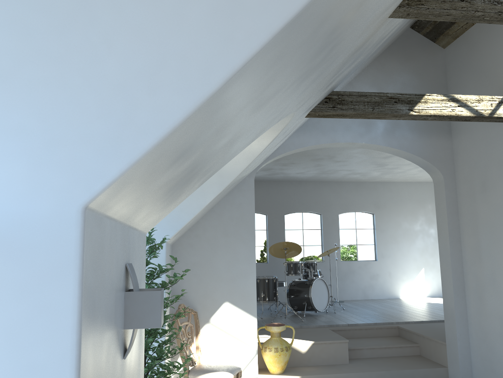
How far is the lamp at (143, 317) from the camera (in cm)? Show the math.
Edges: (127, 263), (124, 359)
True size ≈ 35.2 cm
Size in the image = √((127 - 124)² + (359 - 263)²) = 96 px
Focal length ≈ 440 px
Distance = focal length · true size / size in the image = 440 · 35.2 / 96 = 161.3 cm
